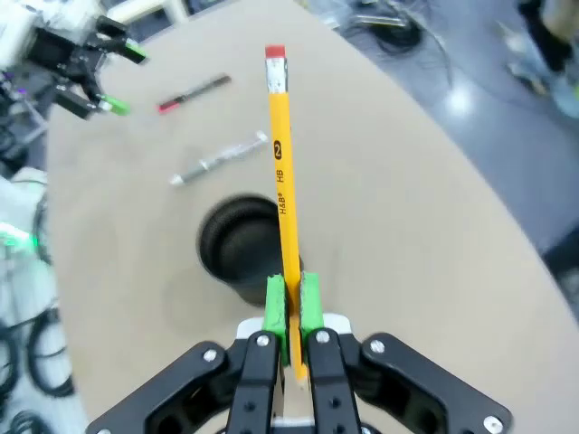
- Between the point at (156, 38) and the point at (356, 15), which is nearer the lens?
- It looks like the point at (156, 38) is nearer.
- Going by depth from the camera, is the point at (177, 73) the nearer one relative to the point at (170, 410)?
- no
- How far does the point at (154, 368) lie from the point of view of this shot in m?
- Close to 0.330m.
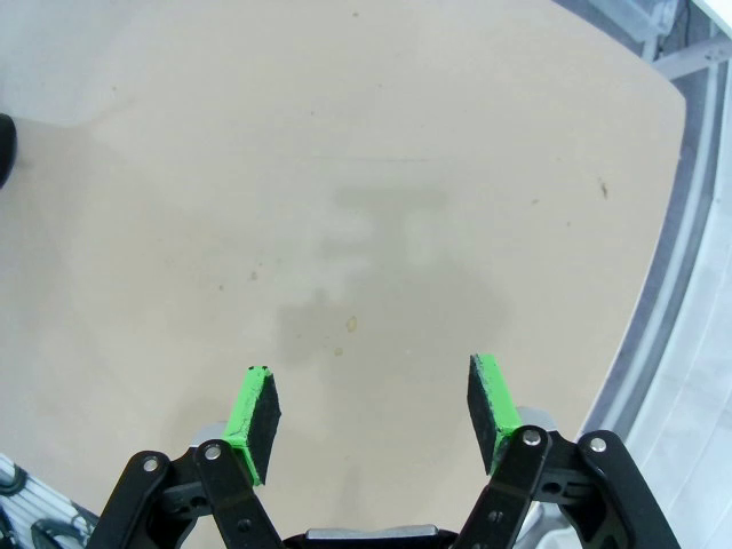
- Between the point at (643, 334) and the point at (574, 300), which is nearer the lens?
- It looks like the point at (574, 300) is nearer.
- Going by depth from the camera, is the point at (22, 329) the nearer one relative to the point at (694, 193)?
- yes
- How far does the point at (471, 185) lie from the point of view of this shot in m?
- Close to 0.293m.
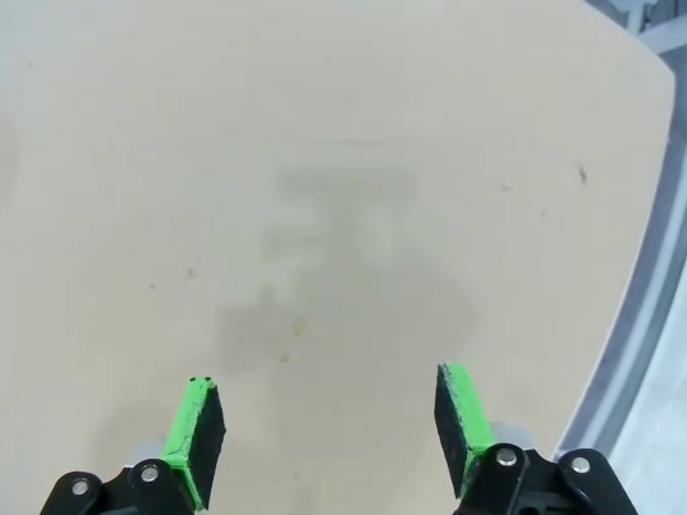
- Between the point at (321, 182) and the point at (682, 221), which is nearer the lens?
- It looks like the point at (321, 182) is nearer.
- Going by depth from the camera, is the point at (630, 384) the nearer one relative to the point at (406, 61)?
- no
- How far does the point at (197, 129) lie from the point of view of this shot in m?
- Close to 0.277m.
